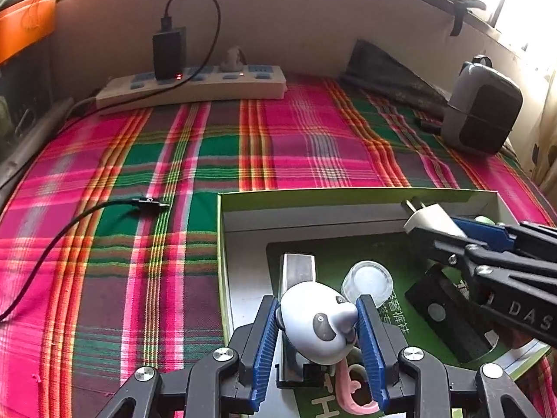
Prompt: Leaving out the nearer of the black block located at column 442, row 321 and the black adapter to the camera, is the black block located at column 442, row 321 the one left?
a) yes
b) no
Response: b

Prompt: Does reaching the power strip with the camera take a longer move than reaching the black-and-silver bar?
a) yes
b) no
Response: a

Prompt: Is it true or false that the black block located at column 442, row 321 lies on the side of the black adapter opposite the right?
a) true
b) false
Response: b

Prompt: Suppose a detector swapped the horizontal pixel positions of the black block located at column 442, row 321 and the round grey-white panda toy, with x growing rightward. Would the x-value it gives the black block located at column 442, row 321 be too large or too small?
a) too small
b) too large
Response: a

Prompt: Of the pink clip or the black adapter, which one would someone be wrong to call the one on the left in this photo?
a) the black adapter
b) the pink clip
Response: b

Prompt: If the image centre were the origin and the x-axis pointed right, would the power strip's x value be positive or negative?
a) positive
b) negative
Response: b

